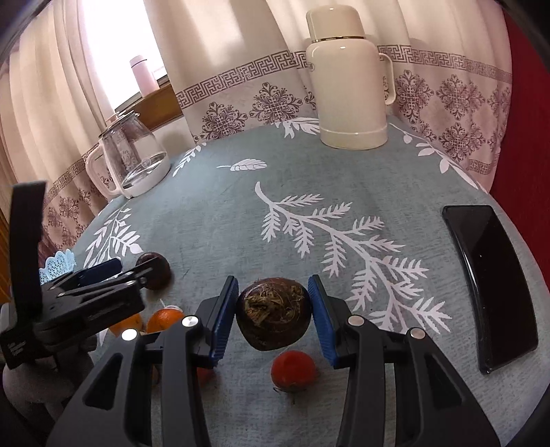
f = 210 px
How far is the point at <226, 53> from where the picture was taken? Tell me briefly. Roughly 40.8 centimetres from the viewpoint.
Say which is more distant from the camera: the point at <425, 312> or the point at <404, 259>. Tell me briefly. the point at <404, 259>
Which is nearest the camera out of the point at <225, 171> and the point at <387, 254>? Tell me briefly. The point at <387, 254>, by the look of it.
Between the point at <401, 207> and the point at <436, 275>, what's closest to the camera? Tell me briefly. That's the point at <436, 275>.
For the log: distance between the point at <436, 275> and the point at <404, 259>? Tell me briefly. Around 3.3 centimetres, point to point.
